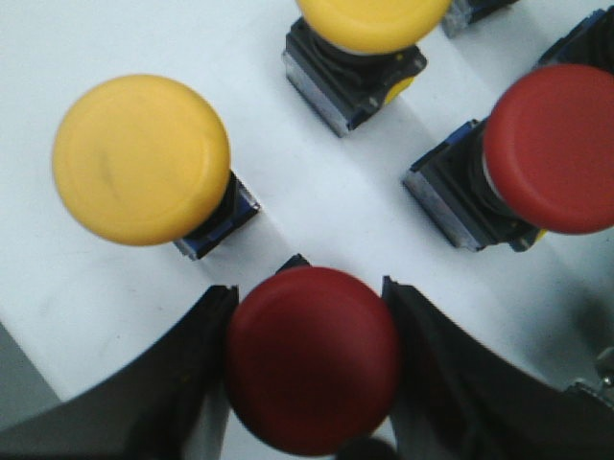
<question>After a horizontal flip of the picture, which one should I tell a viewer is the leftmost, the red button at [314, 352] or the yellow button at [141, 150]?</question>
<answer>the red button</answer>
<question>In the camera image, which way does the gripper travel when it goes straight from the red button at [314, 352] over to the yellow button at [141, 150]: right or left?</question>
<answer>left</answer>
